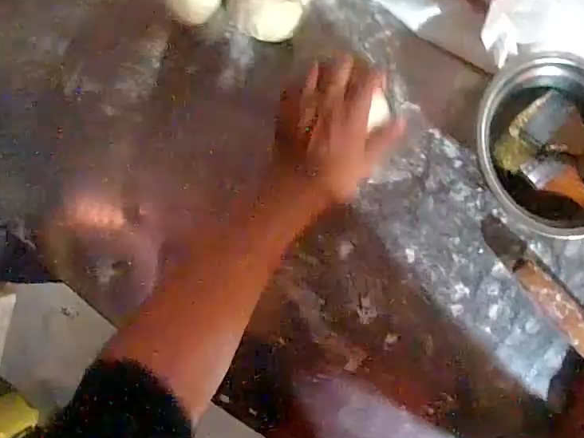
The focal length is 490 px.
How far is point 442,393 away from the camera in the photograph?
0.462 metres

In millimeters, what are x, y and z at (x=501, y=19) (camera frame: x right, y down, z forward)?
(175, -171, 365)

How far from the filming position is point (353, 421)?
0.476 meters

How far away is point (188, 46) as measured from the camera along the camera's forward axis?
1.651ft

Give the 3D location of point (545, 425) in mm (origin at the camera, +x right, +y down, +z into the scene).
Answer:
(264, 224, 438)

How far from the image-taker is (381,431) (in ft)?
1.546

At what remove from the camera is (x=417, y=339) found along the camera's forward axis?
467 millimetres

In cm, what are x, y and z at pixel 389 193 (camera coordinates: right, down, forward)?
(9.5, -2.5, 47.0)

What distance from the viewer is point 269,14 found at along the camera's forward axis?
1.483 ft

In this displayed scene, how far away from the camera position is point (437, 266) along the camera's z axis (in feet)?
1.530

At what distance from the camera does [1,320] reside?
1196mm

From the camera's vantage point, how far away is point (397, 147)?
46.7cm
